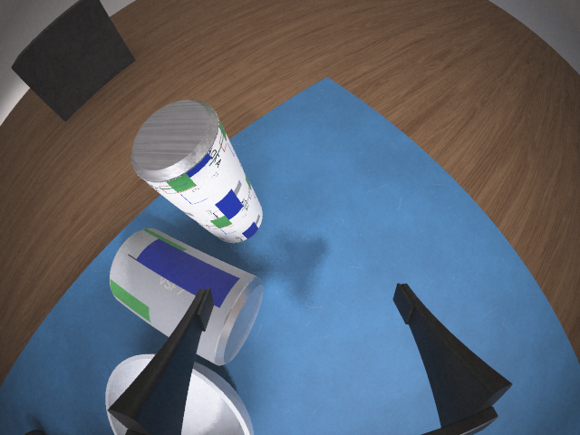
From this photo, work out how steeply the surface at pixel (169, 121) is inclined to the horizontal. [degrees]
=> 0 deg
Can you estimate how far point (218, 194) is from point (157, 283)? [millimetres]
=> 75 mm
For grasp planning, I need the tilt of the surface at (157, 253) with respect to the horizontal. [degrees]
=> 36 deg
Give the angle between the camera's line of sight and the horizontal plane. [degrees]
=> 71 deg
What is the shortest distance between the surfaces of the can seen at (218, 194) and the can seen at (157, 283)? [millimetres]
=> 18 mm
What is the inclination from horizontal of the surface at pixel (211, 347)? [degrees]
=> 29 deg
